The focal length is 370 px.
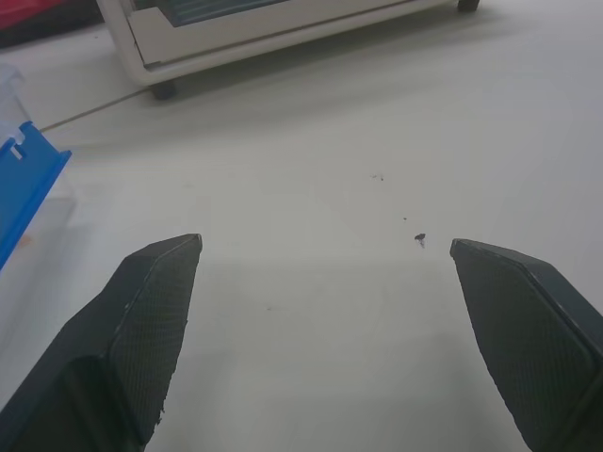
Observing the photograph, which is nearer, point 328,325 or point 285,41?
point 328,325

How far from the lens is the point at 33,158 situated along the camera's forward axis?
0.490 feet

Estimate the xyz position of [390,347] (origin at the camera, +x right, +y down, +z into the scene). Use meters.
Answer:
(0.027, 0.037, 0.114)

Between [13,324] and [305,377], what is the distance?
0.364 ft

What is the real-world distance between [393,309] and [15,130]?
0.526 feet

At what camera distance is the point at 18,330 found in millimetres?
133

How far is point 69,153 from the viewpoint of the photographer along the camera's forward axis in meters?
0.166

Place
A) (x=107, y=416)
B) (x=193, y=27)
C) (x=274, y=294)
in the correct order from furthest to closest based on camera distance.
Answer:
(x=193, y=27) → (x=274, y=294) → (x=107, y=416)

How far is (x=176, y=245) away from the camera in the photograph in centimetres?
8.6

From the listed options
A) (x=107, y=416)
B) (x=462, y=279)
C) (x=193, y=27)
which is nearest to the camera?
(x=107, y=416)

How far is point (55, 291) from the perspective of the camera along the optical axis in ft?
0.476

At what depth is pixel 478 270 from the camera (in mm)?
88

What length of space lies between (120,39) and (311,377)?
0.212 m

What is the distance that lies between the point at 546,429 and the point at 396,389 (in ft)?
0.144

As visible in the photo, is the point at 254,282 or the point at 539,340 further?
the point at 254,282

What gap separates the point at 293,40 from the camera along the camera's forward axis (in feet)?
0.796

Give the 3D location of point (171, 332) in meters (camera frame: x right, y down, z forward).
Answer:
(-0.028, 0.023, 0.079)

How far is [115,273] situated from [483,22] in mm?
336

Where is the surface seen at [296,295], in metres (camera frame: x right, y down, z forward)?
(-0.002, 0.025, 0.135)

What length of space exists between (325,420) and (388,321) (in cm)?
3.7

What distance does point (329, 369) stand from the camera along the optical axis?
11.3cm

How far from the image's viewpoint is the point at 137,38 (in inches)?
8.41
